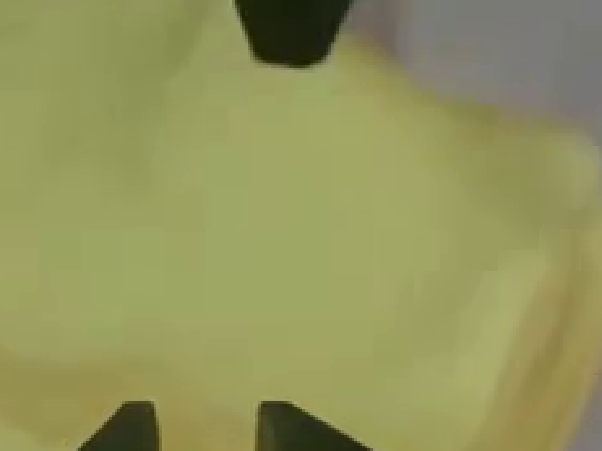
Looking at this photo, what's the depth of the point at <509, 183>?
234 millimeters from the camera.
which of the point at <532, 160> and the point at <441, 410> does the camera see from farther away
My answer is the point at <532, 160>.
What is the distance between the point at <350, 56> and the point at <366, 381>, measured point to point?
That's roughly 92 millimeters.
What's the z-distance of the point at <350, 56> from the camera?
That's 241 millimeters.
